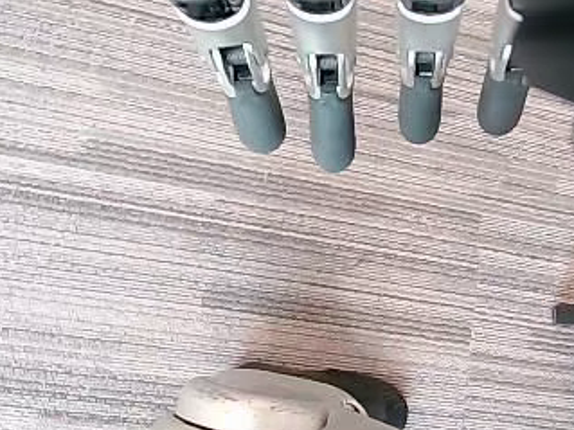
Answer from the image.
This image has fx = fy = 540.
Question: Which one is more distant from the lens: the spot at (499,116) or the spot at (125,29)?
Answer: The spot at (125,29)

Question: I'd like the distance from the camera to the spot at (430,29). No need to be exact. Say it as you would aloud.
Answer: Fourteen centimetres

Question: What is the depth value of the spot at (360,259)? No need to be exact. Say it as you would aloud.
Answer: Fifty-eight centimetres

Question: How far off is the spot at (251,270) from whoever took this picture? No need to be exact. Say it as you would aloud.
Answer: Fifty-seven centimetres

